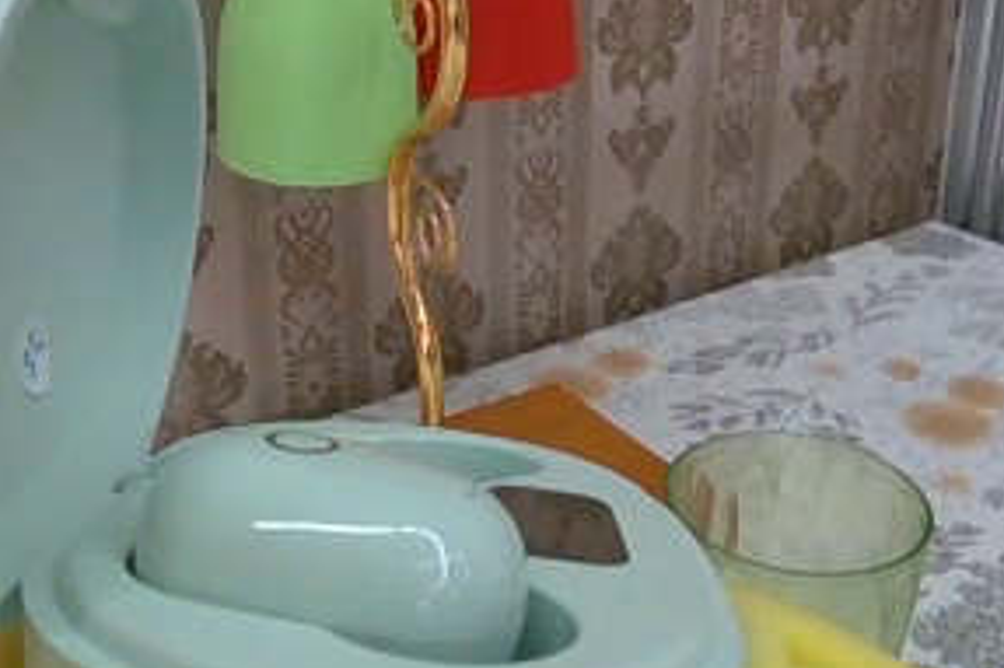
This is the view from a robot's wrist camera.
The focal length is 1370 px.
Which of the lid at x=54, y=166 or the pale mint earbud at x=334, y=533 could be slid right, as the camera sees it, without getting any closer to the other? Answer: the pale mint earbud
Would choosing the pale mint earbud at x=334, y=533 be an error if the request was for whichever of the pale mint earbud at x=334, y=533 and the lid is further left in the image? Answer: yes
Reading the photo row by row from the bottom, which of the pale mint earbud at x=334, y=533 or the lid would you reach first? Answer: the pale mint earbud
